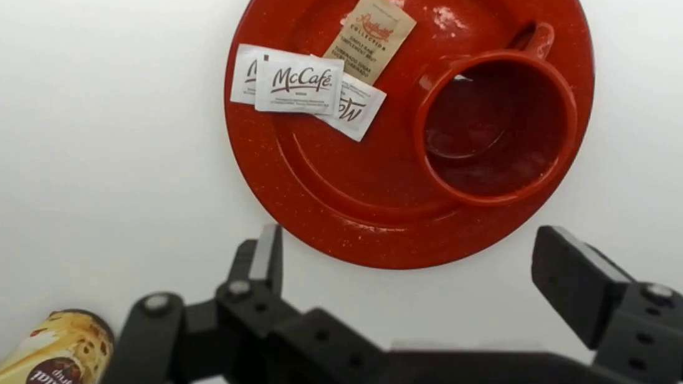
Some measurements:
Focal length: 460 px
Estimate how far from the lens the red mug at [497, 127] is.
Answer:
0.354 m
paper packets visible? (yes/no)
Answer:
yes
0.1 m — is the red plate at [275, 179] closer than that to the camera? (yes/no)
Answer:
no
